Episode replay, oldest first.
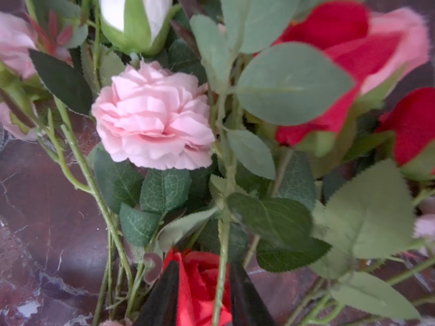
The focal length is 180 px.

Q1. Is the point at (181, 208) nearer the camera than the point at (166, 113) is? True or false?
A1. false

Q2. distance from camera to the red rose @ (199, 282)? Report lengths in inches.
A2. 5.0

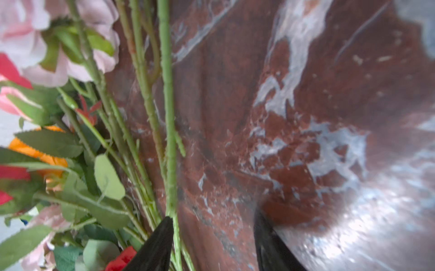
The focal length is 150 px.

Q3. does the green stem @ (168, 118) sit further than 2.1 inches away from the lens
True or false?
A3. true

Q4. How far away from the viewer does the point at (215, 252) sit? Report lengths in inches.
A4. 5.0

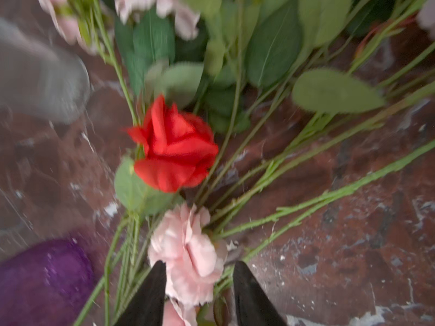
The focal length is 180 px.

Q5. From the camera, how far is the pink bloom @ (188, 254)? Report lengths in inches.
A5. 5.8

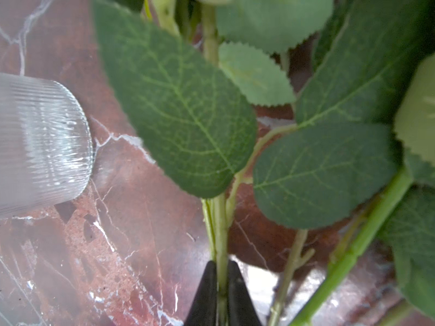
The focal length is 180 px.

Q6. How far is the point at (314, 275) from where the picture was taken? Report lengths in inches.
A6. 3.4

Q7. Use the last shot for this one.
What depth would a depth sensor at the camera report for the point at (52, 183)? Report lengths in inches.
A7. 4.7

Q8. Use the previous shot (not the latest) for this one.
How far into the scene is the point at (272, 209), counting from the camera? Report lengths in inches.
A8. 7.7

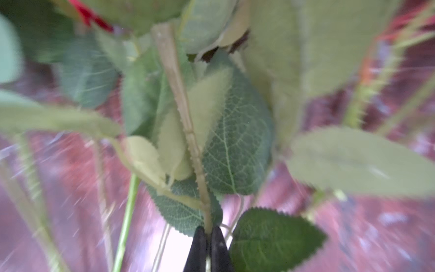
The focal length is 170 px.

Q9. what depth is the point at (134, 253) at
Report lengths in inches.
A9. 4.8

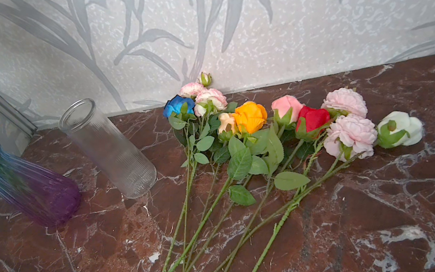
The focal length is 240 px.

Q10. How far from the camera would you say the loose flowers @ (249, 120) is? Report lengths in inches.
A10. 18.8

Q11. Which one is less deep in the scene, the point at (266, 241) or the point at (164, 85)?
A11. point at (266, 241)

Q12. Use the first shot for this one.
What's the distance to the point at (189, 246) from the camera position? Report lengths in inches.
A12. 6.0

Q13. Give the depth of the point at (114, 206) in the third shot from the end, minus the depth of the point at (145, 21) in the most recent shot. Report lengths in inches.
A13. -15.5

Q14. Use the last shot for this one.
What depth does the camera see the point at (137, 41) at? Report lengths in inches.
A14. 22.3

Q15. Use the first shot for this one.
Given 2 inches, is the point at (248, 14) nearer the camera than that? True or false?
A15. false

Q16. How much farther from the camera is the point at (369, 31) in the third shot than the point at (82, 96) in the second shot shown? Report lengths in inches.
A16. 1.6

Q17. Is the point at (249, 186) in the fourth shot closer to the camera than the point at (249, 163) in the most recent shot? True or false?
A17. true

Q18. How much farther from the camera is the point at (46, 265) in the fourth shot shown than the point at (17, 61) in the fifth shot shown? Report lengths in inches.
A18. 4.4

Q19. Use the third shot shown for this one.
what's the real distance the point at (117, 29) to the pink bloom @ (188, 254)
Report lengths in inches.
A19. 7.7

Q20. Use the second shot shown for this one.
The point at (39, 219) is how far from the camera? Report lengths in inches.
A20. 6.6

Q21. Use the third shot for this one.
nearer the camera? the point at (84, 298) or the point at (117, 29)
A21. point at (117, 29)

